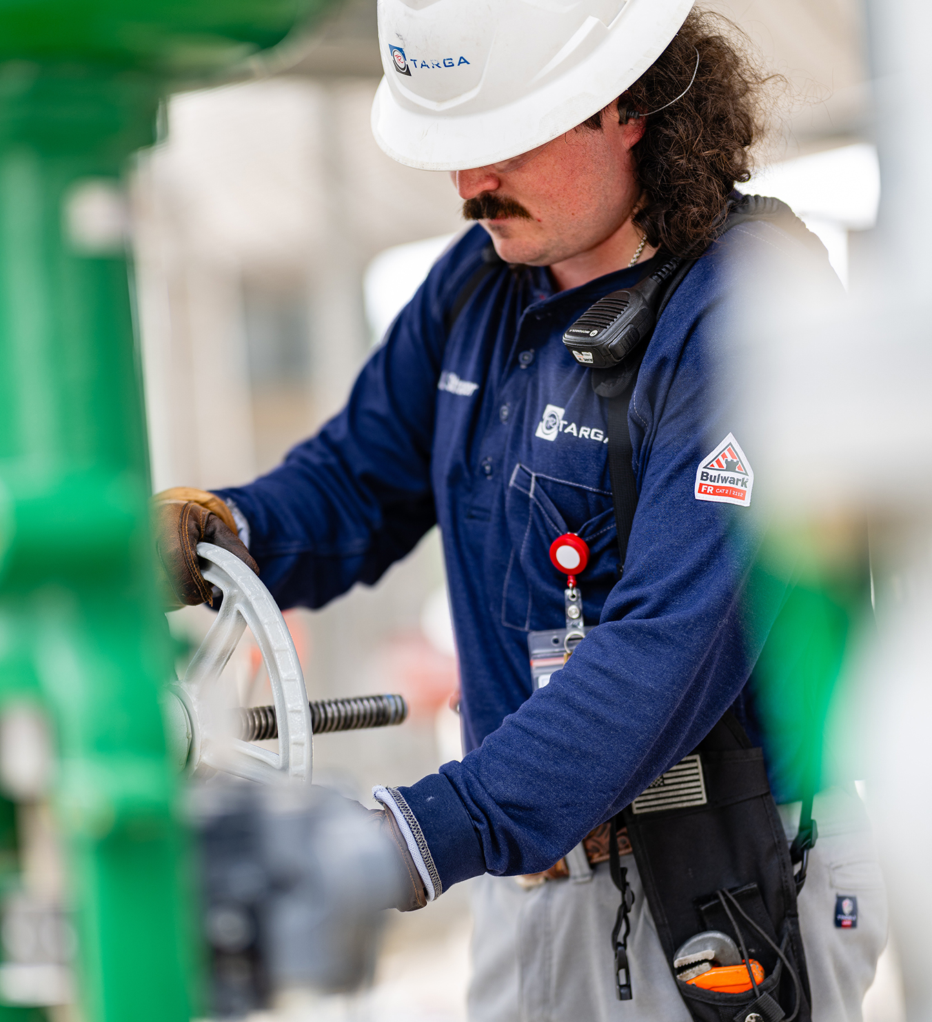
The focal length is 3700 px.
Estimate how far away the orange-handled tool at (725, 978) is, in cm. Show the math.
Edges: (685, 983), (764, 968)
Physical span parallel to the image plane: about 6.3 cm
Apparent span = sqrt((764 - 685)^2 + (983 - 968)^2) = 80 px
Distance = focal length * physical span / apparent span = 3700 * 6.3 / 80 = 291.4 cm
